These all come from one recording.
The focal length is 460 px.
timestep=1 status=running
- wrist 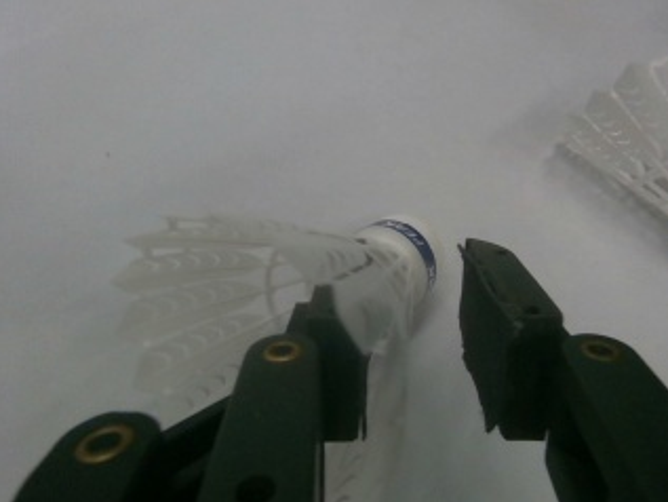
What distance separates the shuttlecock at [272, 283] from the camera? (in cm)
Close to 12.5 centimetres.
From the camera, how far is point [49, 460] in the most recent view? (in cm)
5.5 centimetres or so.
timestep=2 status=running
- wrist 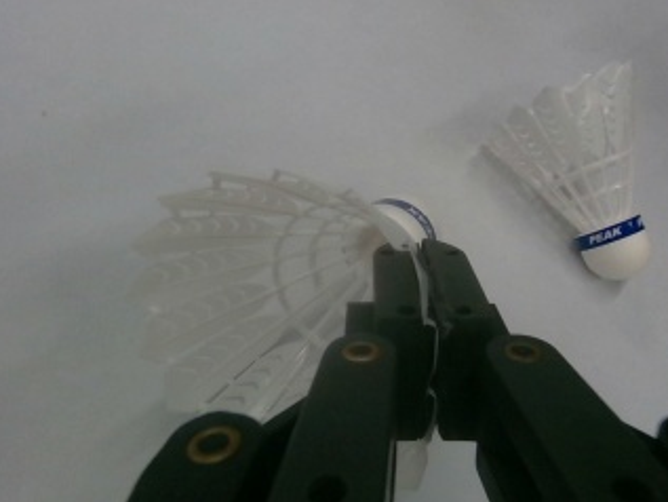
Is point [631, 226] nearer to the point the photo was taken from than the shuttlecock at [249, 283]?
no
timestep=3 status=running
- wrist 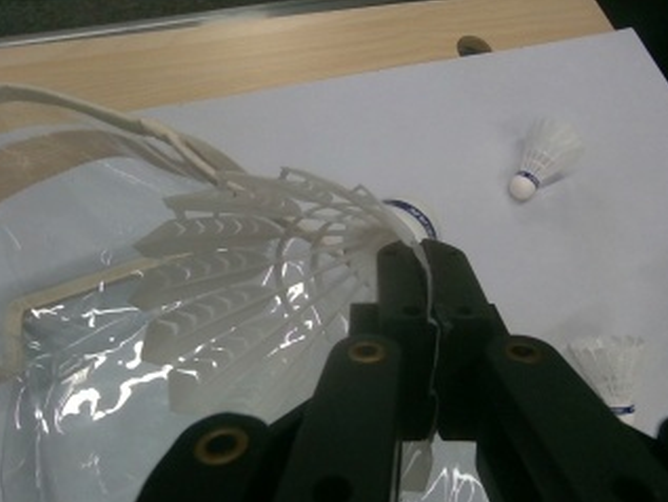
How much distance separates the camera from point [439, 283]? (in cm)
Depth: 9.4 centimetres.
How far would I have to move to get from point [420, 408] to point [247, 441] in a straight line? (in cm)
~3.6 centimetres
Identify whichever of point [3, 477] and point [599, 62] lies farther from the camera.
That would be point [599, 62].
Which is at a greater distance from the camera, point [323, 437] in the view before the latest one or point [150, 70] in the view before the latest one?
Looks like point [150, 70] in the view before the latest one.
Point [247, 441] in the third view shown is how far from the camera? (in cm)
Depth: 5.8 centimetres.
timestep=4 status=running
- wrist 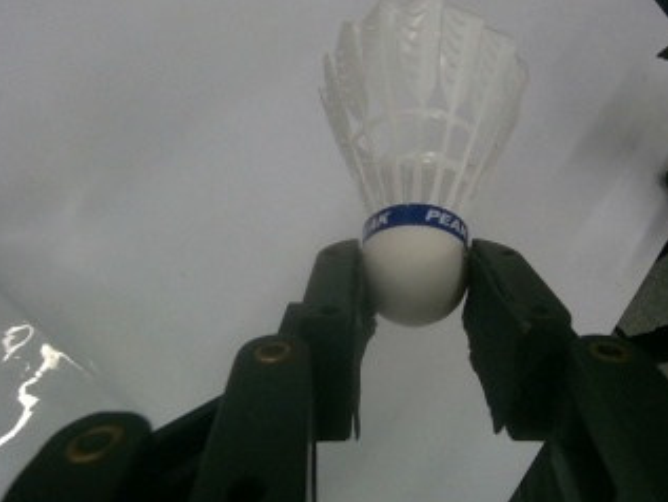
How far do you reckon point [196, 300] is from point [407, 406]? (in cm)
14.4 centimetres or so.
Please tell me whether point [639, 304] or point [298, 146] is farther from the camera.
The farther one is point [639, 304].
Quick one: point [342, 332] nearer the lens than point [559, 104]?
yes
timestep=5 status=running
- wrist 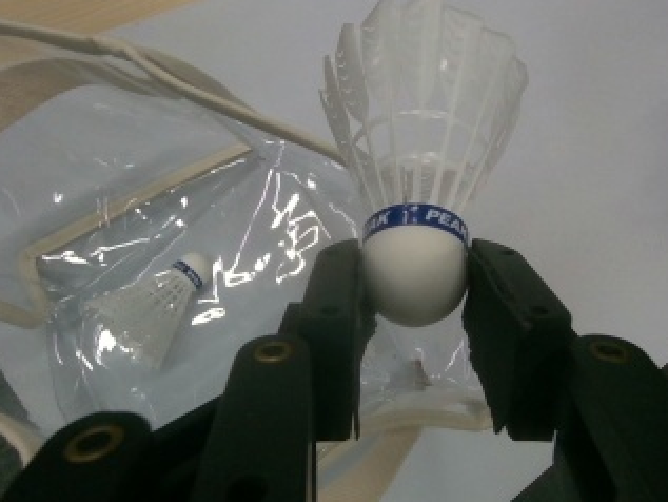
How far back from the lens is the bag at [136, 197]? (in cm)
Roughly 36.5 centimetres.
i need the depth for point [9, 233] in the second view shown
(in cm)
13.8 centimetres.
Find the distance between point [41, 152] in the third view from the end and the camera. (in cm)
Estimated at 25.2 centimetres.
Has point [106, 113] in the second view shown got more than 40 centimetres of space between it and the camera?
no
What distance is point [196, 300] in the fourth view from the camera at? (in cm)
The camera is 26.7 centimetres from point [196, 300] in the fourth view.
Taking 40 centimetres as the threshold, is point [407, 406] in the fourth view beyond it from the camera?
no
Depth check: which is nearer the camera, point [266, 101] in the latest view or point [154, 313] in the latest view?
That's point [154, 313] in the latest view.
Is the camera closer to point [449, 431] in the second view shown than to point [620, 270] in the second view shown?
yes
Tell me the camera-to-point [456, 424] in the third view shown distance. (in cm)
Close to 8.2 centimetres.
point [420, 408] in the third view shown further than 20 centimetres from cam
no
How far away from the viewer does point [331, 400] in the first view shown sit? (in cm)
7.5 centimetres or so.
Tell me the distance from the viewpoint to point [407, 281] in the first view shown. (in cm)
11.7 centimetres, roughly.
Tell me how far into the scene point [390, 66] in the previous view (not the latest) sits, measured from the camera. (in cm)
Roughly 9.5 centimetres.
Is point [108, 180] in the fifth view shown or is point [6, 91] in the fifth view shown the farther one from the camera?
Point [108, 180] in the fifth view shown is further away.
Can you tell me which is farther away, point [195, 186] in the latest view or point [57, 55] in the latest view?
Point [195, 186] in the latest view is further.
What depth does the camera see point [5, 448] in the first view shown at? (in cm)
Close to 11.2 centimetres.
